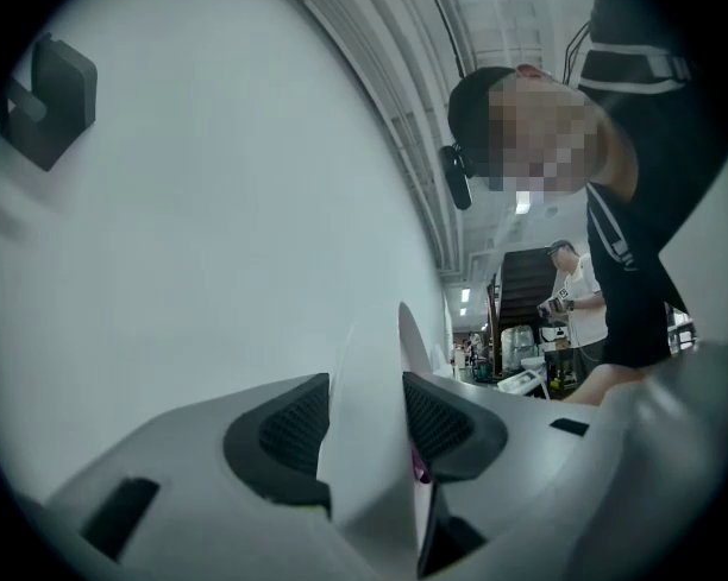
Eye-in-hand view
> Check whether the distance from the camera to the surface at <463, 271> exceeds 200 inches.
no
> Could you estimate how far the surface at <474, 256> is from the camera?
That's 3.08 metres.
